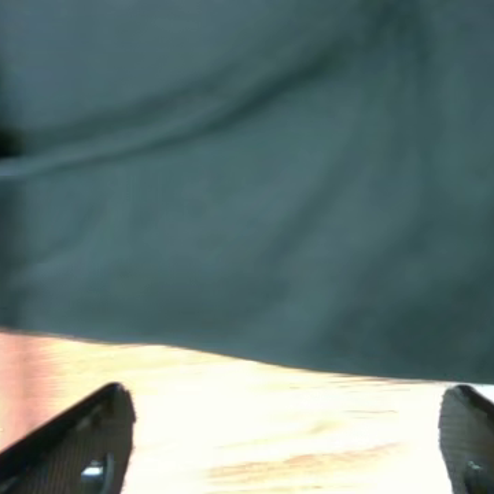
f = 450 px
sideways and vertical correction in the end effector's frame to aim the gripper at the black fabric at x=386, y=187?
3.5 centimetres to the right / 2.4 centimetres up.

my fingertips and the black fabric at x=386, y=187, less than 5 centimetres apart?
No.

